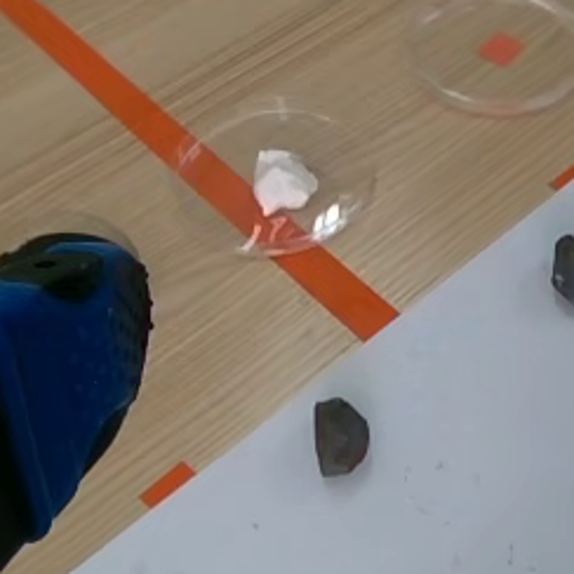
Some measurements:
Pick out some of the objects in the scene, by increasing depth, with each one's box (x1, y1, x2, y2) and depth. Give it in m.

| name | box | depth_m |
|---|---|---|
| dark brown stone | [315, 398, 369, 478] | 0.325 |
| white crumpled piece | [254, 151, 320, 216] | 0.406 |
| clear petri dish | [174, 96, 376, 256] | 0.429 |

